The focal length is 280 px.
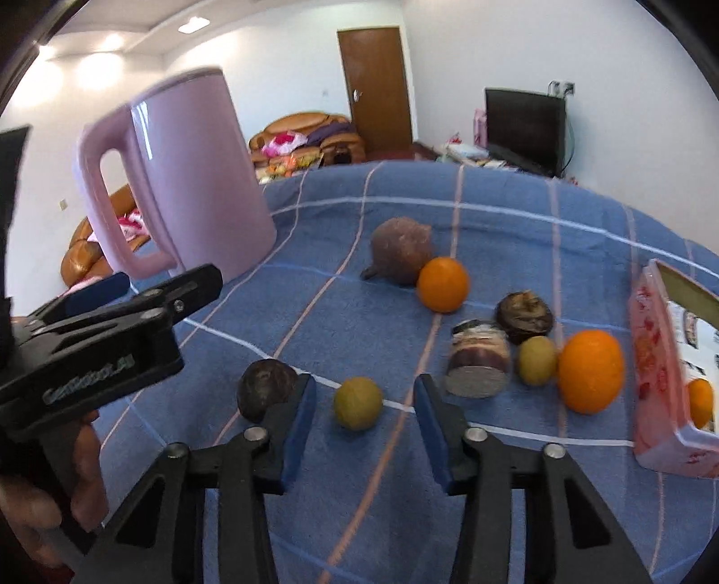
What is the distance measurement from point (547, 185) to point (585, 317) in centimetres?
12.6

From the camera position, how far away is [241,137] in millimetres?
223

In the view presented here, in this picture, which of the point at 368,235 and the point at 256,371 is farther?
the point at 368,235

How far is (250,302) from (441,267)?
0.155 metres

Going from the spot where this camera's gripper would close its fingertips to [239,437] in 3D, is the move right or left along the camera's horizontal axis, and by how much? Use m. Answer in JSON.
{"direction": "left", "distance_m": 0.038}

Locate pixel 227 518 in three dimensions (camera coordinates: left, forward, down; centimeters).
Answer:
(3.0, 4.2, 4.6)

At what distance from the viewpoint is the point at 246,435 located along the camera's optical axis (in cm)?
7.2

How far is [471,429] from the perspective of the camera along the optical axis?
2.98 inches

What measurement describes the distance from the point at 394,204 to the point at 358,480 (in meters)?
0.225

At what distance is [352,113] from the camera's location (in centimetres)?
329.1

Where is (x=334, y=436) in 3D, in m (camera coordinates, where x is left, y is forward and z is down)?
(0.014, 0.133, 0.066)

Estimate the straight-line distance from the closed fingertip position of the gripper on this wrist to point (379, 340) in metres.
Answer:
0.051

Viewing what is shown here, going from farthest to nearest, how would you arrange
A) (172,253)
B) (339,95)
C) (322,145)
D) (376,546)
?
1. (339,95)
2. (322,145)
3. (172,253)
4. (376,546)

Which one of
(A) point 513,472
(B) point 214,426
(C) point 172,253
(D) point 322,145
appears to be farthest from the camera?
(D) point 322,145

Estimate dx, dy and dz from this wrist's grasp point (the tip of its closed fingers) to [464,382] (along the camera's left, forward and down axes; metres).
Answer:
(-0.051, 0.002, 0.001)

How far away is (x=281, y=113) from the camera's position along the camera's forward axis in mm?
3129

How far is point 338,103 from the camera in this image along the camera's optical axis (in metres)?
3.159

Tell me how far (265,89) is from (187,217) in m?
4.223

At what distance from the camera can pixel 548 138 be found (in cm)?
98.1

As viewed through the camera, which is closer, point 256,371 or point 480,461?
point 480,461

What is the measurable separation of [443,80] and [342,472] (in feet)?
11.074

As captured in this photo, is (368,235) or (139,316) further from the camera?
(368,235)

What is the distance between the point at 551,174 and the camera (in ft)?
3.496

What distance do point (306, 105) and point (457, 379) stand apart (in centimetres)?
428.4

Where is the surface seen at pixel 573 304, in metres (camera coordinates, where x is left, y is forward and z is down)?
(-0.163, 0.168, -0.004)

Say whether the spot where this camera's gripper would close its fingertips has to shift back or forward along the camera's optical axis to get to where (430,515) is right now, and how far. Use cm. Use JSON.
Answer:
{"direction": "back", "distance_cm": 3.3}

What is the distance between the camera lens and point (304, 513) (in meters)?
0.102
